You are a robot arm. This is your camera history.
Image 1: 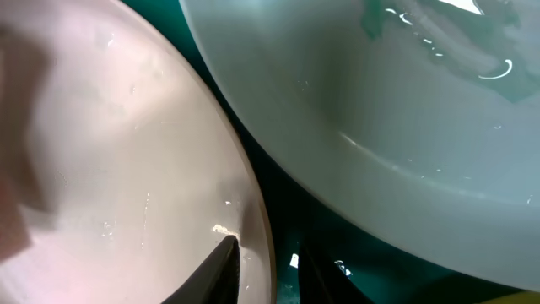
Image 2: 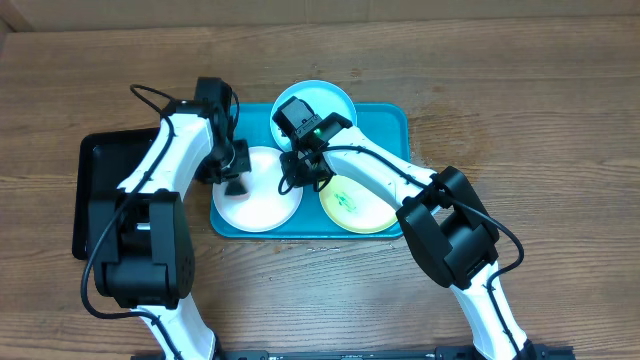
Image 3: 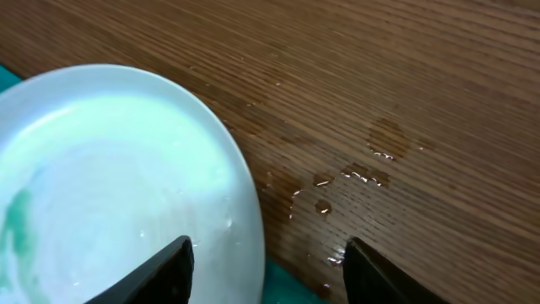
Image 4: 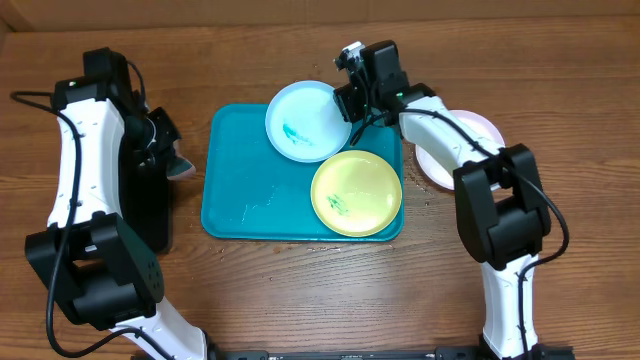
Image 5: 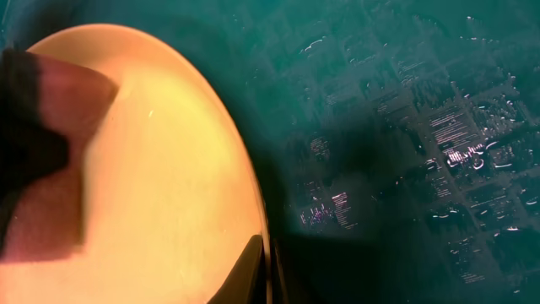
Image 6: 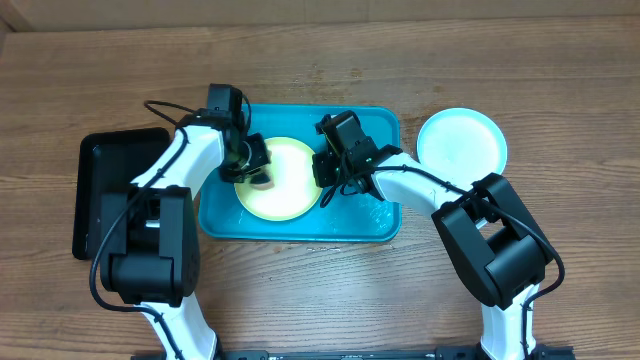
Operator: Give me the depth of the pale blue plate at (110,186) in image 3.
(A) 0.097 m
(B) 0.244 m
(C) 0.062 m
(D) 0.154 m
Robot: D
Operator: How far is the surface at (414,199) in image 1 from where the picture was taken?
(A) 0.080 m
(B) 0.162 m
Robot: A
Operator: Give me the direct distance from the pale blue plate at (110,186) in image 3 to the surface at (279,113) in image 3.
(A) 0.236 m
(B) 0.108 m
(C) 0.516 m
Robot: B
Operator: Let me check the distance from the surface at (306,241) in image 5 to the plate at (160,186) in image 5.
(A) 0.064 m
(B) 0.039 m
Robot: A
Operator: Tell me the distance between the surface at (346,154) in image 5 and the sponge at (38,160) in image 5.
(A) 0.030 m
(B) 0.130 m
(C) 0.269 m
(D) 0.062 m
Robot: B
